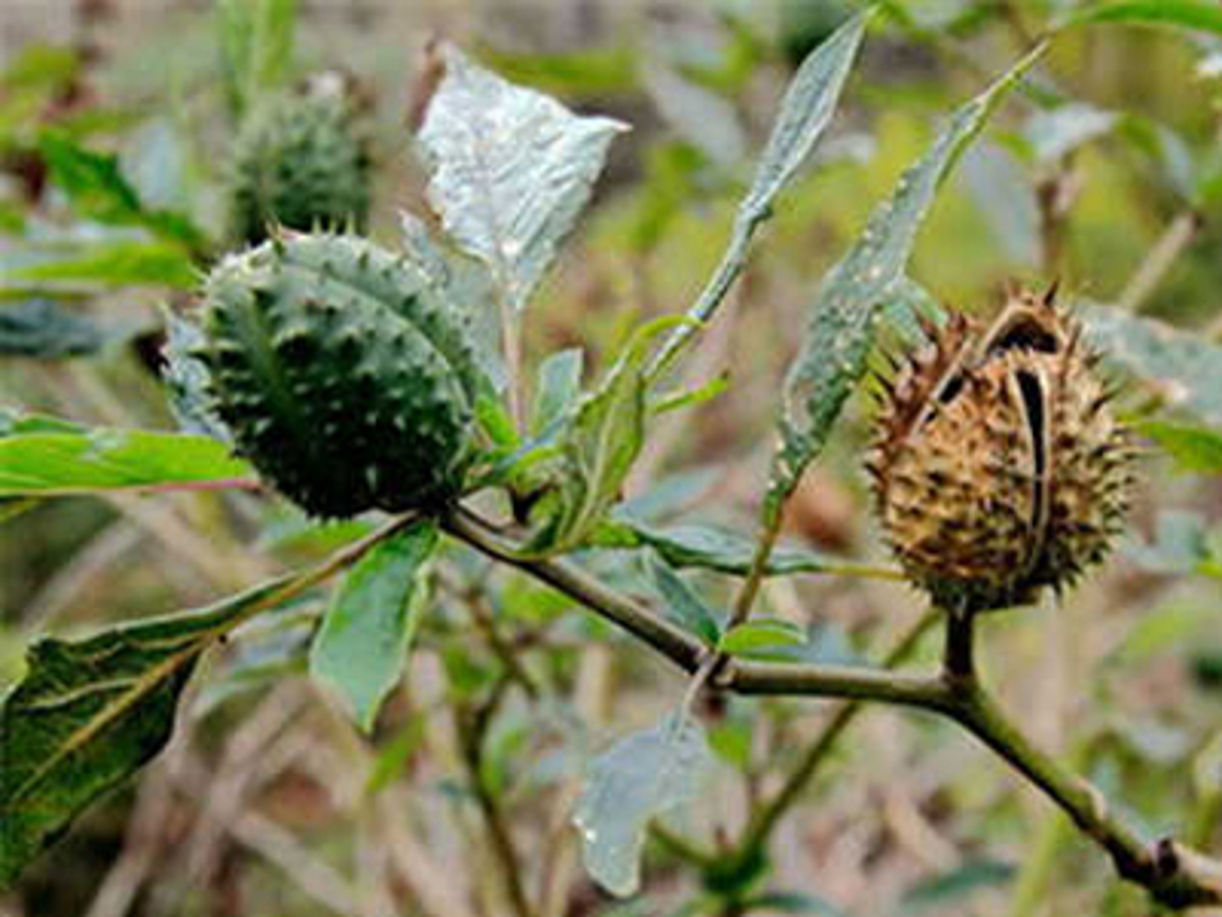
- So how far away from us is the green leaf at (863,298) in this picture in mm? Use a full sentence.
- The depth at the green leaf at (863,298) is 306 millimetres.
